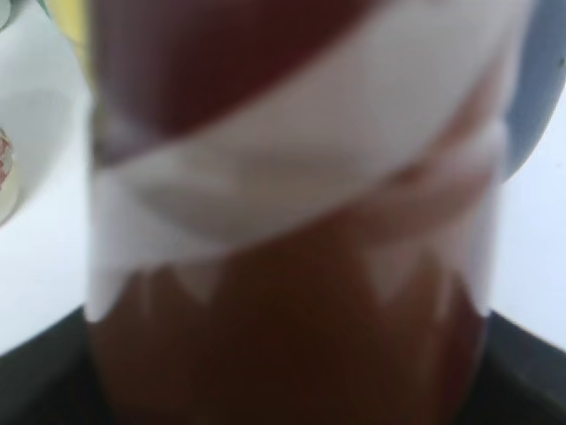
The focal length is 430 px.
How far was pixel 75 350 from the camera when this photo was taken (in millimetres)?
75

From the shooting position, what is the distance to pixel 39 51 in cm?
24.5

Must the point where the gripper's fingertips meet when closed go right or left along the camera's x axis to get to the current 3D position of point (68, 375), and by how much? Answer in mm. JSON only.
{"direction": "left", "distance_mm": 32}

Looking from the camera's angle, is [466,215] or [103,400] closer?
[103,400]

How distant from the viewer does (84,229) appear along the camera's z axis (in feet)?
0.52

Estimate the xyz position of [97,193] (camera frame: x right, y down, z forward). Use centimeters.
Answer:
(-7.3, -0.1, 17.1)

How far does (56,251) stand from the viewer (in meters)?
0.15

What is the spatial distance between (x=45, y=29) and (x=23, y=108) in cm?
8.4

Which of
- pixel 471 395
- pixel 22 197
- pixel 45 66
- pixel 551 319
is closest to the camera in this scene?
pixel 471 395

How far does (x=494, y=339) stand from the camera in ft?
0.25

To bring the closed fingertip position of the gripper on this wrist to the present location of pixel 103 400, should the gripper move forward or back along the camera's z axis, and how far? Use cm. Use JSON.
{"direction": "back", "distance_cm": 5.4}

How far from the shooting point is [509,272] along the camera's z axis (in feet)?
0.50

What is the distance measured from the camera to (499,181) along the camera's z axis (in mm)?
183

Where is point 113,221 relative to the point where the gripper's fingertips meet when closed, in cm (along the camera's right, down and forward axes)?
(-6.2, -1.6, 4.1)

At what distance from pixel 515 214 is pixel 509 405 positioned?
131 millimetres

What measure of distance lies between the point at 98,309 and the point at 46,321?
0.01 m

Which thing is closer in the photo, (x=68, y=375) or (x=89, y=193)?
(x=68, y=375)

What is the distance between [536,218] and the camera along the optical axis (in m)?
0.17

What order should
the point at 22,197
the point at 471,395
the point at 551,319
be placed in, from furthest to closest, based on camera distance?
1. the point at 22,197
2. the point at 551,319
3. the point at 471,395

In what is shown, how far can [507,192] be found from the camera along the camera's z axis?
180 millimetres

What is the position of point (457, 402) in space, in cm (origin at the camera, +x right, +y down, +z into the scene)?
(2.7, 3.2, 6.9)

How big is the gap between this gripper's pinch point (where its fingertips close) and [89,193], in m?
0.09

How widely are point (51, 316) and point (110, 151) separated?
3.03 inches

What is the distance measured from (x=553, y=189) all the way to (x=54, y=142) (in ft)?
0.70

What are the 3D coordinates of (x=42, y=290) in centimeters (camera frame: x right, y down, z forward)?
(-7.8, 3.0, 14.0)

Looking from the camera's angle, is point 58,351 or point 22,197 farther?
point 22,197
